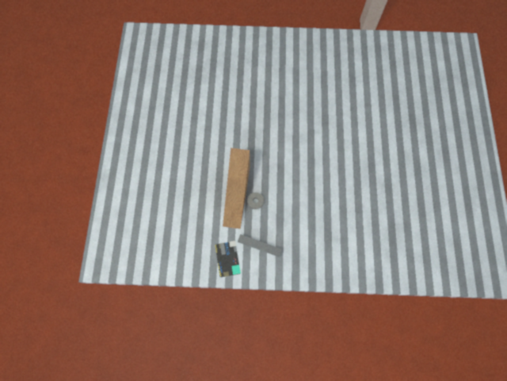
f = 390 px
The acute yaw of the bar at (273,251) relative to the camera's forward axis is 70 deg.
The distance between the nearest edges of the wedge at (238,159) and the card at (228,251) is 3 cm.
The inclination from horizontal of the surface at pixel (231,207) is 33 deg.
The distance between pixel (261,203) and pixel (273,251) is 13 cm.
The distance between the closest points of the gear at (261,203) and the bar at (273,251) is 8 cm.
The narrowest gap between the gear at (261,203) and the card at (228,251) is 10 cm.
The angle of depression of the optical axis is 71 deg.
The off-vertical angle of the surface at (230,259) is 90 deg.
